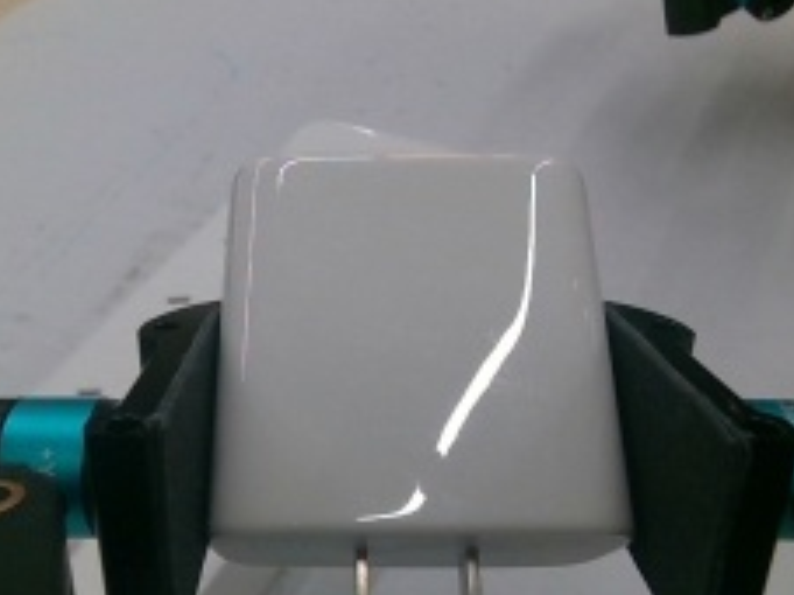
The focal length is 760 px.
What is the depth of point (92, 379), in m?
0.230
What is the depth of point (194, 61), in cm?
42.2
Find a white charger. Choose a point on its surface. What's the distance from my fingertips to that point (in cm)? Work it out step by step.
Where the fingertips would meet: at (404, 403), depth ≈ 11.4 cm
White charger: at (417, 449), depth ≈ 7.8 cm
Forward = object depth - fingertip depth = 7.8 - 11.4 = -3.6 cm
Right of the fingertips ≈ -0.2 cm
Down from the fingertips ≈ 0.2 cm
Total distance = sqrt(forward^2 + right^2 + down^2) = sqrt((-3.6)^2 + (-0.2)^2 + 0.2^2) = 3.6 cm
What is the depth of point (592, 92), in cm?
35.2
